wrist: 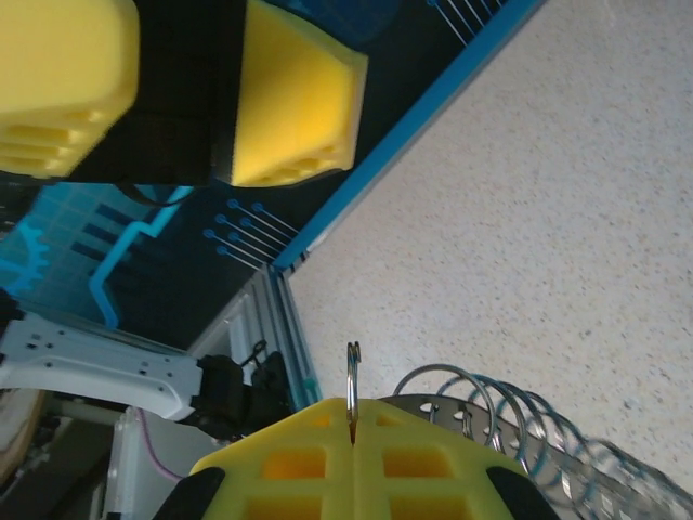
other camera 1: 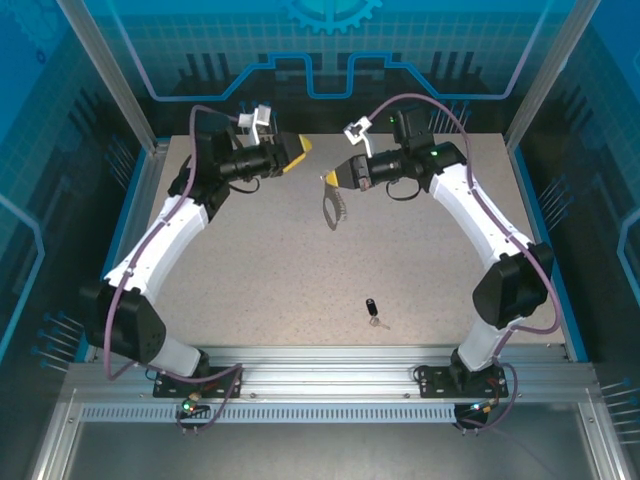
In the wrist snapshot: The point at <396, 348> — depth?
50.4 centimeters
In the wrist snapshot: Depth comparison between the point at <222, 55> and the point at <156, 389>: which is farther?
The point at <156, 389>
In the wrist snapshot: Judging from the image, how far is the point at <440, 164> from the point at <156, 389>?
45.5 centimeters
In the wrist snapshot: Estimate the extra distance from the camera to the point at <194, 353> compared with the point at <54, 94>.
81.5 centimeters
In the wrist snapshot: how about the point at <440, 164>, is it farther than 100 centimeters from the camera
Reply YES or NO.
NO
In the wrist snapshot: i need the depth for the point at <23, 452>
156.4 centimeters
